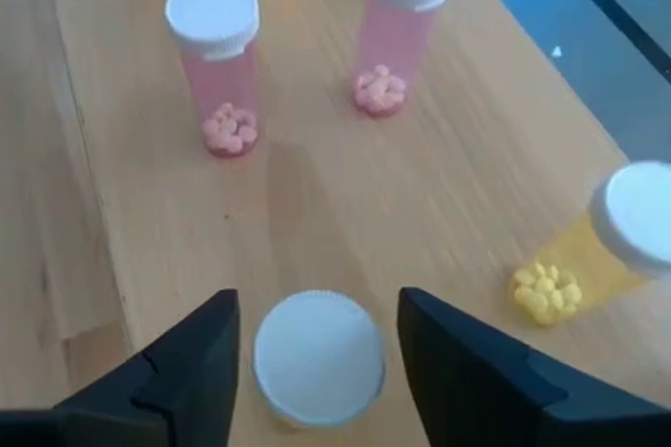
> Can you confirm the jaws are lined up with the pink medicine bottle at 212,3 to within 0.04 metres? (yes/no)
no
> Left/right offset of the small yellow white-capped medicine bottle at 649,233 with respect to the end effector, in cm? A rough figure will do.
right 7 centimetres
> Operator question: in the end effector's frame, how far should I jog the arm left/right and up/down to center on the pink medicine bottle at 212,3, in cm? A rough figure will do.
left 3 centimetres, then up 7 centimetres
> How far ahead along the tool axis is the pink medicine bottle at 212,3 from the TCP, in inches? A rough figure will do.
about 2 inches
